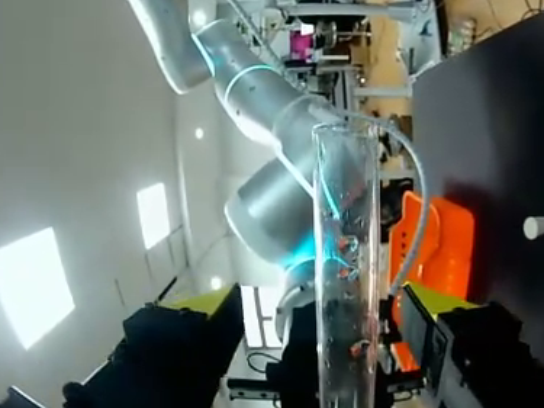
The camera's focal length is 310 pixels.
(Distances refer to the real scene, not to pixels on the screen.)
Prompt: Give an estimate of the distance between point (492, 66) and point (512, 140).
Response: 10.1 cm.

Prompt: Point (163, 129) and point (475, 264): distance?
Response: 360.9 cm.

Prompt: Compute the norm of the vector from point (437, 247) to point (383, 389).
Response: 25.9 cm.

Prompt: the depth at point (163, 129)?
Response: 345.8 cm.

